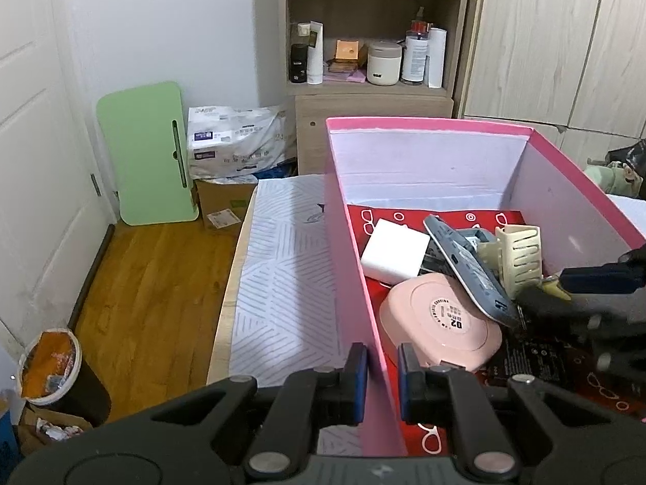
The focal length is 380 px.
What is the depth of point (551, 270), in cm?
33.7
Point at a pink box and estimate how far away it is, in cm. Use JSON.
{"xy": [392, 163], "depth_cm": 34.1}
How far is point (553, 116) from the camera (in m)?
1.110
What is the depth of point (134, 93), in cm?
114.3
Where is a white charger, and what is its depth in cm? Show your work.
Location: (395, 249)
Edge pixels: (367, 244), (421, 264)
Span in pixels = √((421 − 367)² + (264 − 244)²) = 58 px
Physical span ≈ 4.1 cm
Depth = focal length × physical span ÷ span in pixels = 380 × 4.1 ÷ 58 = 26.9 cm
